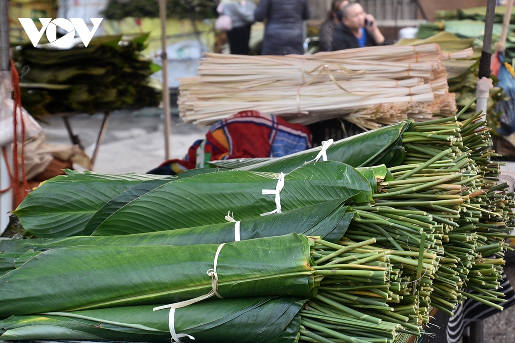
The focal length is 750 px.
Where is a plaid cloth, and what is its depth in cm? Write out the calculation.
Location: (242, 141)
Endpoints: (148, 172), (306, 127)
Apparent size = √((306 - 148)² + (172 - 127)²) = 164 px
Physical size ≈ 38.4 cm
Distance from the camera = focal length × physical size / apparent size = 750 × 38.4 / 164 = 175.6 cm
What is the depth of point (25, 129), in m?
1.69
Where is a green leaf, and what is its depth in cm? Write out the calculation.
Location: (232, 198)
Endpoints: (97, 215), (365, 178)
Apparent size = √((365 - 97)² + (215 - 178)²) = 271 px
Physical size ≈ 44.4 cm
Distance from the camera = focal length × physical size / apparent size = 750 × 44.4 / 271 = 122.9 cm
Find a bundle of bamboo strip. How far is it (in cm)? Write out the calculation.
Location: (324, 87)
Endpoints: (180, 89), (470, 56)
Apparent size = √((470 - 180)² + (89 - 56)²) = 292 px
Physical size ≈ 68.4 cm
Distance from the camera = focal length × physical size / apparent size = 750 × 68.4 / 292 = 175.7 cm
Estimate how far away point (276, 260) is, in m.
1.09
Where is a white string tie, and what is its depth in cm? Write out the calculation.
Location: (201, 297)
Endpoints: (154, 310), (224, 244)
Apparent size = √((224 - 154)² + (310 - 244)²) = 96 px
Physical size ≈ 14.2 cm
Distance from the camera = focal length × physical size / apparent size = 750 × 14.2 / 96 = 110.9 cm
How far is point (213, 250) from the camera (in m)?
1.12
